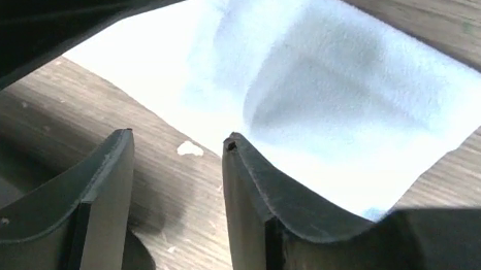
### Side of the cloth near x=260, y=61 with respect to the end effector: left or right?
Right.

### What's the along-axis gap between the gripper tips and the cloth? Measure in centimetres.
1.4 centimeters.

